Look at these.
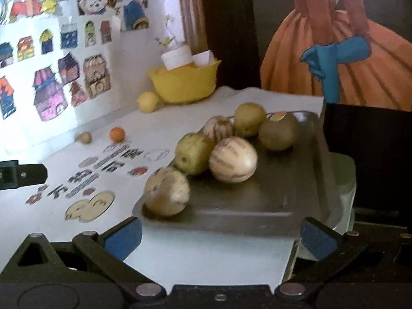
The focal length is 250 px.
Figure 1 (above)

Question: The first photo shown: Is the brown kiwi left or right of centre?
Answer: right

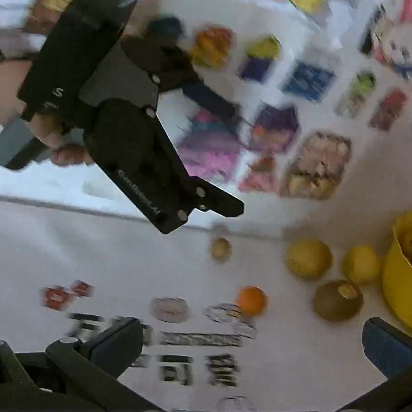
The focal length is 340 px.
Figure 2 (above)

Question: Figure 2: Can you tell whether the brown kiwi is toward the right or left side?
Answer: right

